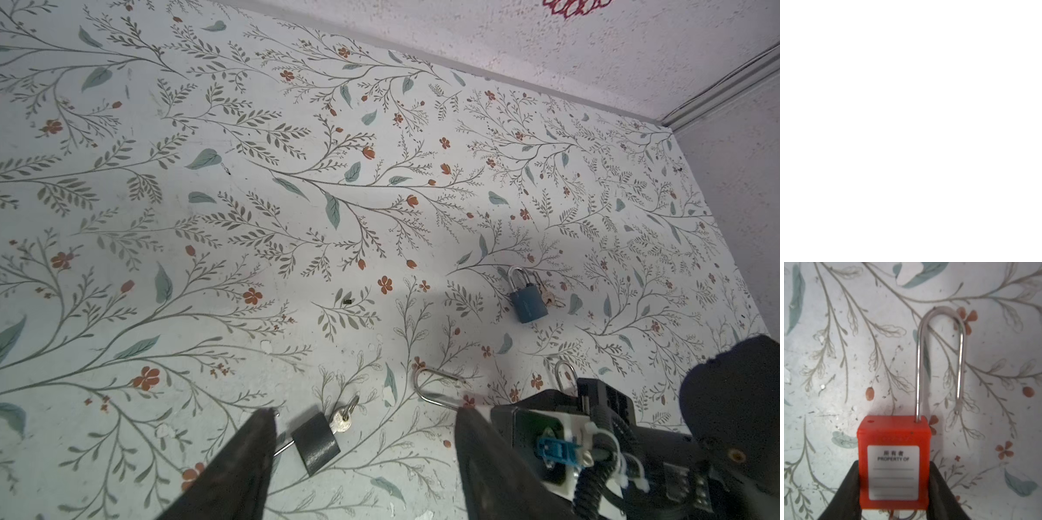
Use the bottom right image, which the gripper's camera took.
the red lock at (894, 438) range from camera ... 76 mm
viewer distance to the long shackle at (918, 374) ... 89 mm
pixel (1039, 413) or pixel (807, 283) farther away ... pixel (1039, 413)
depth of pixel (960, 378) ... 93 mm
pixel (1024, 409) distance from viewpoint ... 102 mm
